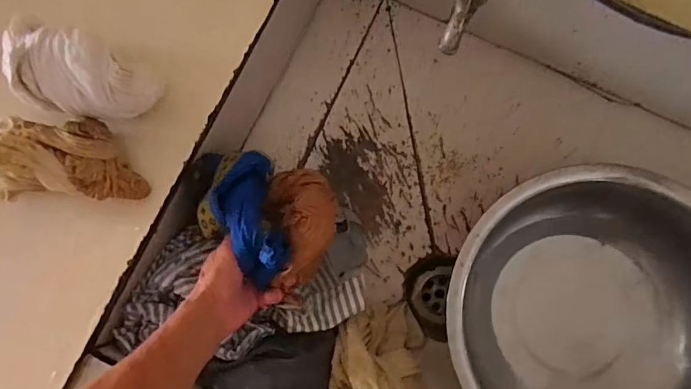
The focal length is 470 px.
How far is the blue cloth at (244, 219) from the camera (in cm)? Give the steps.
Edges: (243, 151), (268, 288)
Real size ≈ 14.0 cm
Size in the image = √((268 − 243)² + (288 − 151)²) = 139 px
Distance from the camera = focal length × real size / size in the image = 470 × 14.0 / 139 = 47.3 cm
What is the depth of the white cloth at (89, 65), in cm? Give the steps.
Edges: (2, 56), (165, 91)
Real size ≈ 15.7 cm
Size in the image = √((165 − 2)² + (91 − 56)²) = 167 px
Distance from the camera = focal length × real size / size in the image = 470 × 15.7 / 167 = 44.2 cm
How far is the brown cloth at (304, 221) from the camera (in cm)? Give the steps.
Edges: (295, 169), (307, 280)
Real size ≈ 12.0 cm
Size in the image = √((307 − 295)² + (280 − 169)²) = 112 px
Distance from the camera = focal length × real size / size in the image = 470 × 12.0 / 112 = 50.4 cm
